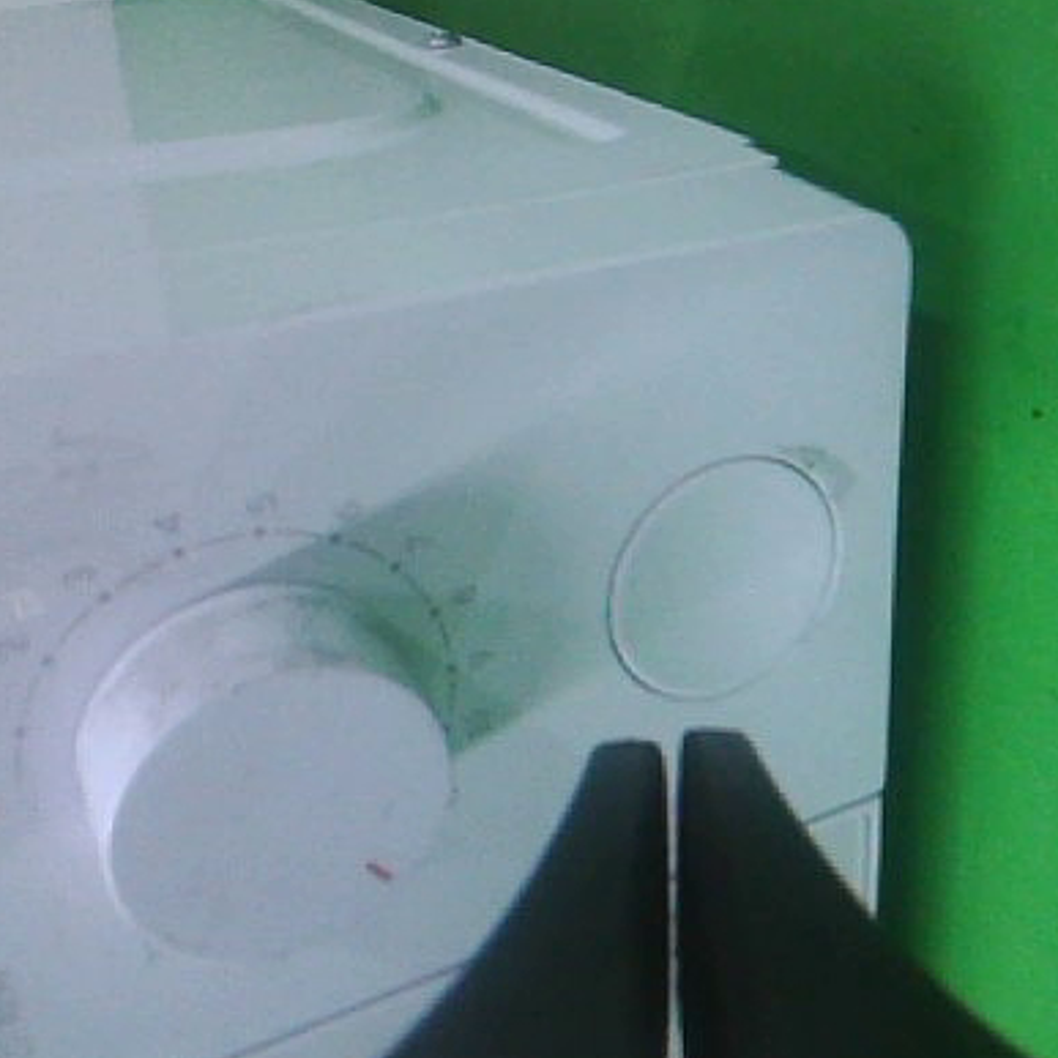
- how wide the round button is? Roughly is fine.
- From the image, the width of the round button is estimated at 3 cm.
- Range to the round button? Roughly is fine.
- The image puts the round button at a depth of 17 cm.
